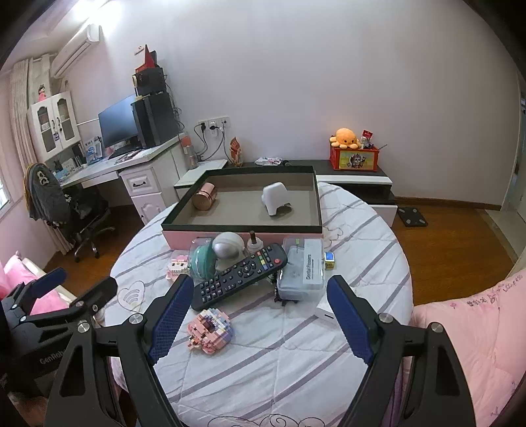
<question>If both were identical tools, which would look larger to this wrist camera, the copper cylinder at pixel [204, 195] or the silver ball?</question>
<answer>The silver ball.</answer>
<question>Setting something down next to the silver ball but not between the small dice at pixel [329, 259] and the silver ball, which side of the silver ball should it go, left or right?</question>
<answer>Left.</answer>
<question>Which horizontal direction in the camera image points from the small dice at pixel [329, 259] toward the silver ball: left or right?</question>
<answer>Left.</answer>
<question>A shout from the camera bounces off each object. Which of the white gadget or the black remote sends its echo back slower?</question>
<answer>The white gadget.</answer>
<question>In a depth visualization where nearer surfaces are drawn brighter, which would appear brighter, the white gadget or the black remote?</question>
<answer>The black remote.</answer>
